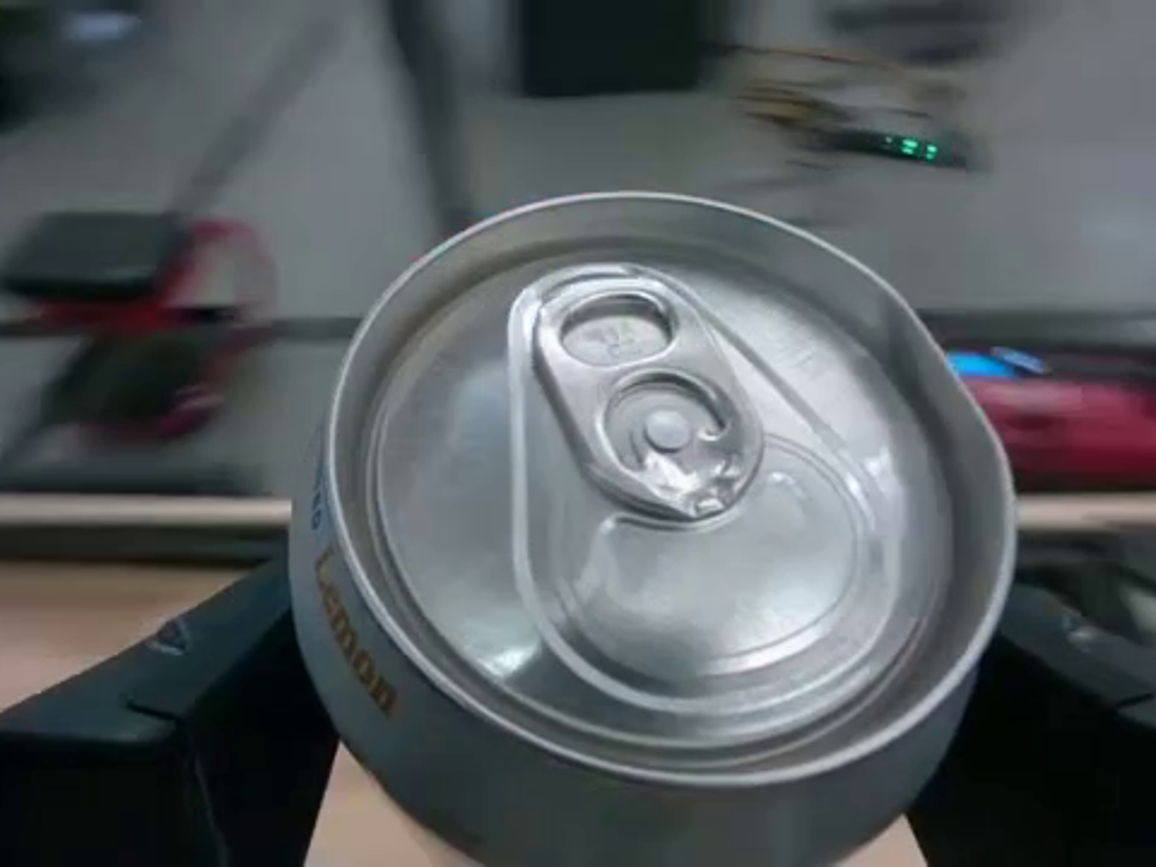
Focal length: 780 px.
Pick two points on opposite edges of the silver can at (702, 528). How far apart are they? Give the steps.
True span ≈ 6.2 cm
Endpoints: (299, 528), (1012, 528)
Span in the image = 1012 - 299 = 713 px
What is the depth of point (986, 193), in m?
1.97
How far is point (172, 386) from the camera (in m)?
1.60
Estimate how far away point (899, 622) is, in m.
0.06
